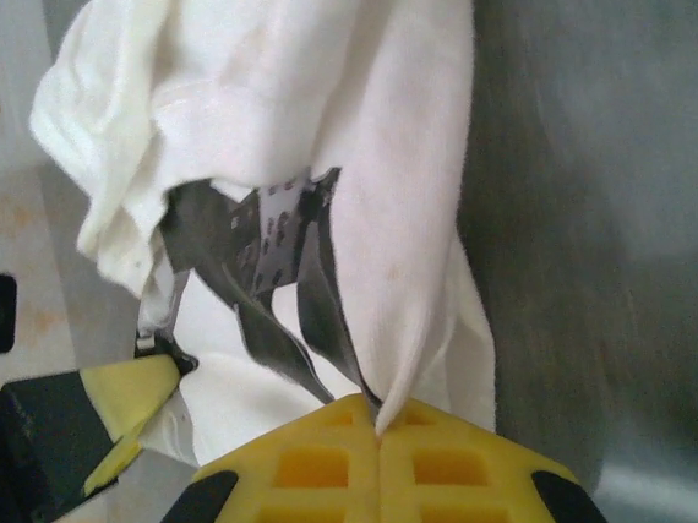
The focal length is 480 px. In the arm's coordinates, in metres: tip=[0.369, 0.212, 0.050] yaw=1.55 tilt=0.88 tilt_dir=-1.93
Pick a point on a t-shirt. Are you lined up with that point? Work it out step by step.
T-shirt: at (355, 83)
Where the gripper would land, going straight down: (458, 383)
Gap right in the image ≈ -0.023 m
Gap up in the image ≈ 0.066 m
Image right, in the arm's axes = (cos(yaw), sin(yaw)) = (cos(1.55), sin(1.55)) = (0.021, 1.000)
Image up, in the arm's axes = (-sin(yaw), cos(yaw)) = (-1.000, 0.021)
Move = gap right × image right + gap up × image up = -0.023 × (0.021, 1.000) + 0.066 × (-1.000, 0.021) = (-0.066, -0.022) m
New position = tip + move = (0.369, 0.212) + (-0.066, -0.022) = (0.303, 0.190) m
Distance to move = √((-0.066)² + (-0.022)²) = 0.070 m
Lined up (within 0.02 m)? 0.070 ≥ 0.02, so no
